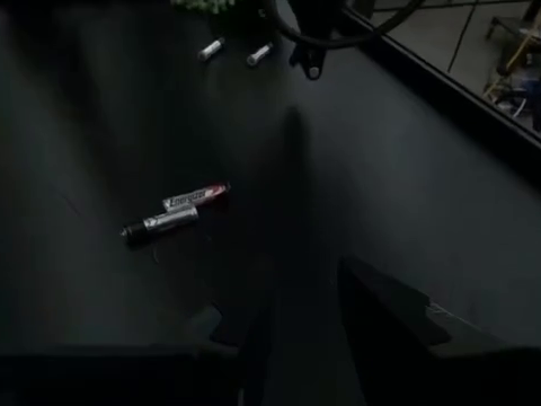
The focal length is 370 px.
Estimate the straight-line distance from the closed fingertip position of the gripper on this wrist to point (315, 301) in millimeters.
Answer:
93

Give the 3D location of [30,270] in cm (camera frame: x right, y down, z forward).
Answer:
(-12.6, 3.5, 19.0)

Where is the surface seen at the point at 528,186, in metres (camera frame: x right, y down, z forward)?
(0.199, -0.013, 0.284)

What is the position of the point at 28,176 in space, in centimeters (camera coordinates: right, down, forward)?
(-15.8, -1.7, 23.7)

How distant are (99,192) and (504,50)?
3.12 metres

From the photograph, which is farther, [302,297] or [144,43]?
[144,43]

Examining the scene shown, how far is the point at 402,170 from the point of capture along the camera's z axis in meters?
0.28

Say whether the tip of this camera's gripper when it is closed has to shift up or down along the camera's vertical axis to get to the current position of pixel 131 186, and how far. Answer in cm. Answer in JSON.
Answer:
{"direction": "up", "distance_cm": 3.0}

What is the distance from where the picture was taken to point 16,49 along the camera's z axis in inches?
13.80

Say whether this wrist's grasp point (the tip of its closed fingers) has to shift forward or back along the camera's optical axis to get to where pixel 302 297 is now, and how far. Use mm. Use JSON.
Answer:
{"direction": "forward", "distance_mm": 87}

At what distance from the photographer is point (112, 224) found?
0.22 metres

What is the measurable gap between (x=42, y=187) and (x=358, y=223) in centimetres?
20.3

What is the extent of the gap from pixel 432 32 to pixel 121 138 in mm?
3029

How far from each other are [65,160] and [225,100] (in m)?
0.14

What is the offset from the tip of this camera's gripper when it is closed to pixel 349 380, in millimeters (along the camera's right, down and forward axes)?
(27, 62, 59)

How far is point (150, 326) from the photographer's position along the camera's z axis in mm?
176

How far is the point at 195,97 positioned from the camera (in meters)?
0.32

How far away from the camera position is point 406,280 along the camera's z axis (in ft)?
0.69

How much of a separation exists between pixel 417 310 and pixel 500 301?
17.4 cm

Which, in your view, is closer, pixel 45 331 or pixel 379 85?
pixel 45 331

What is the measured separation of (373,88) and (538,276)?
0.22 m

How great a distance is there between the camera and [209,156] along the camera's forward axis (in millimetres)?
270

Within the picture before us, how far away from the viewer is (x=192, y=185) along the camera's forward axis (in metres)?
0.25

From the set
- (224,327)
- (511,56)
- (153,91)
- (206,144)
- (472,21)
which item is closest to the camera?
(224,327)

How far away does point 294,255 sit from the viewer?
0.21m

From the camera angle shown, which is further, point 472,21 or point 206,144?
point 472,21

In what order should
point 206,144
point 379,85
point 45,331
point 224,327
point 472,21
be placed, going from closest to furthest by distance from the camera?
point 224,327, point 45,331, point 206,144, point 379,85, point 472,21
